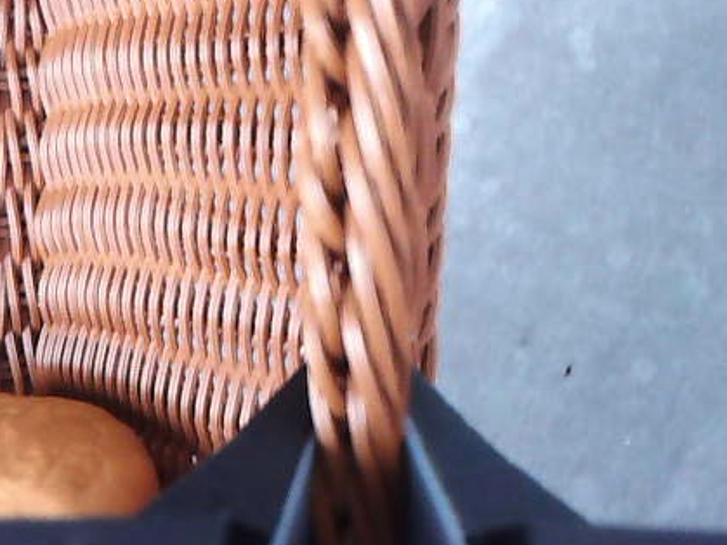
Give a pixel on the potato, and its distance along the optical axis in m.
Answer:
[6,467], 0.156 m

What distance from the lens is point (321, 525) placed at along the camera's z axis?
0.318 ft

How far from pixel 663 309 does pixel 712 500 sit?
0.274ft

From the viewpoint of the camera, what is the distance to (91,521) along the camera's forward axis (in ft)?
0.199

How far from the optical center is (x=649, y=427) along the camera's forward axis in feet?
1.162

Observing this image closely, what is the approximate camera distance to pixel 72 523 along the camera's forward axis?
0.060 metres

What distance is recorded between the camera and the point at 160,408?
17.9 centimetres

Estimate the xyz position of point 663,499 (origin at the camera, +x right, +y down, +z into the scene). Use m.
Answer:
(0.129, 0.097, 0.345)

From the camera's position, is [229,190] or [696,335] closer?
[229,190]

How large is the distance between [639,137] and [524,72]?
0.237ft

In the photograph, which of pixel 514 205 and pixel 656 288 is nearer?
pixel 656 288

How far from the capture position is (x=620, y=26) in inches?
16.05

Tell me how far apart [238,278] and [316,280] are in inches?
2.97

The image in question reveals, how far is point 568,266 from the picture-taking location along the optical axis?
1.261 ft

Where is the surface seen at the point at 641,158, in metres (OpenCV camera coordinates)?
(0.138, -0.057, 0.386)

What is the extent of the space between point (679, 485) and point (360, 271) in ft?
0.989

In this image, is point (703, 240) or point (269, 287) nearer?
point (269, 287)

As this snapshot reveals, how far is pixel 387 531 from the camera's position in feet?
0.318
